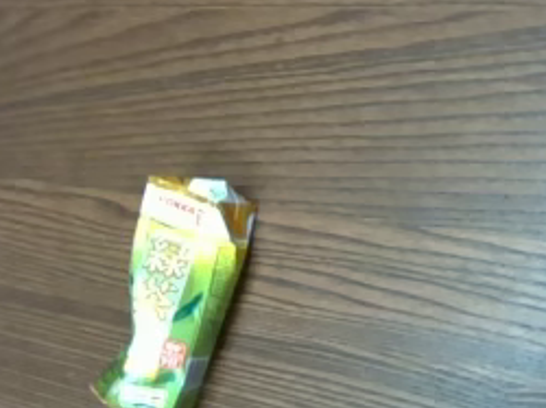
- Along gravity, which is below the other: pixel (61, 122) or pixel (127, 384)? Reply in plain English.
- It's pixel (61, 122).
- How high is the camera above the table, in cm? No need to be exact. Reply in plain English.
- The camera is at 36cm.
